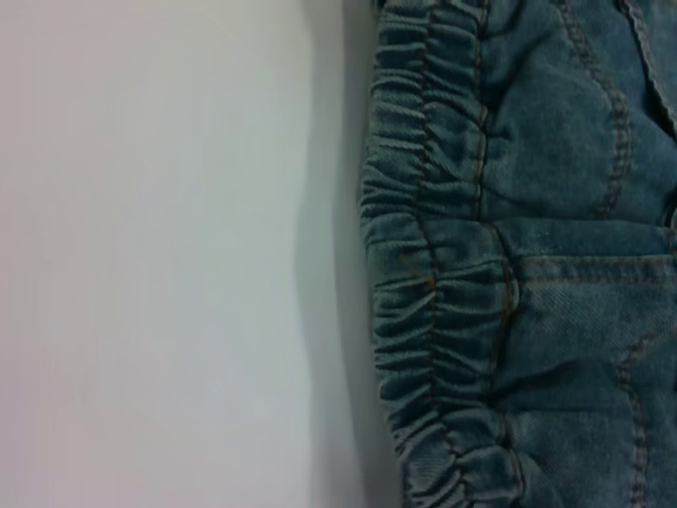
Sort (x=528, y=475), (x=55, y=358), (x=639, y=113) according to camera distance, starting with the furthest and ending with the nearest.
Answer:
(x=639, y=113)
(x=528, y=475)
(x=55, y=358)

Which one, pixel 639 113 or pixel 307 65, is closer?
pixel 307 65

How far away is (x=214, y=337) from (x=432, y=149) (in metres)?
0.098

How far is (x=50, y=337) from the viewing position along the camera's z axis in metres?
0.167

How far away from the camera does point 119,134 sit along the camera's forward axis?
18.4 centimetres

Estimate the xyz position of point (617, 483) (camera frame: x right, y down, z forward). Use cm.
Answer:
(9.3, 7.4, 21.3)

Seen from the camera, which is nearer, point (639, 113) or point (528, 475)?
point (528, 475)

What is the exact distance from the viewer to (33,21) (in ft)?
0.589

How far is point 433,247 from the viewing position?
0.215m

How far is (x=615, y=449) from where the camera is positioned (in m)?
0.214

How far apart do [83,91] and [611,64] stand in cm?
19.5

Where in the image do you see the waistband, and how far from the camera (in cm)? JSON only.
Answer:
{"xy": [434, 276], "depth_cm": 21.1}

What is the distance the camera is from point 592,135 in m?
0.234

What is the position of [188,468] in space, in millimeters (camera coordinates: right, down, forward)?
(-38, 57, 174)

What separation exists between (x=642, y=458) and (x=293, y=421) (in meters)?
0.120

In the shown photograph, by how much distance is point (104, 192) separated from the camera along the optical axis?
0.179 metres

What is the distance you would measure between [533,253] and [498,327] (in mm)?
29

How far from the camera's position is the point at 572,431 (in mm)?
211
